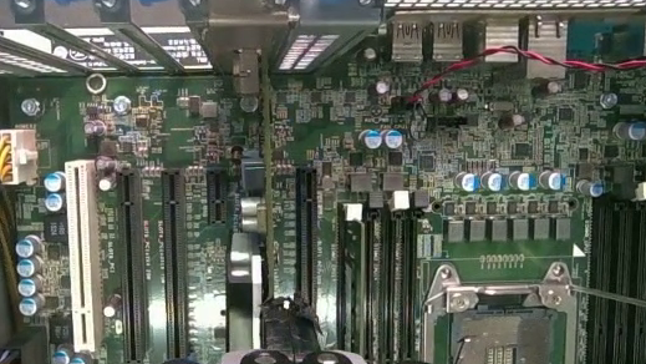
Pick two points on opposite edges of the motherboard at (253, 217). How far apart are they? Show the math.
Physical size ≈ 27.4 cm
Edges: (18, 211), (592, 226)
Apparent size = √((592 − 18)² + (226 − 211)²) = 574 px
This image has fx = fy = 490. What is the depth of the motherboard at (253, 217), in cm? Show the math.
Depth = focal length × physical size ÷ apparent size = 490 × 27.4 ÷ 574 = 23.4 cm
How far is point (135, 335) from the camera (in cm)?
23.2
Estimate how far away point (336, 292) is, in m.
0.233
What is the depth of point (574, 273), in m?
0.237
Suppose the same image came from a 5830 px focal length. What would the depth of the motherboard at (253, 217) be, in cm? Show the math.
Depth = focal length × physical size ÷ apparent size = 5830 × 27.4 ÷ 574 = 278.3 cm
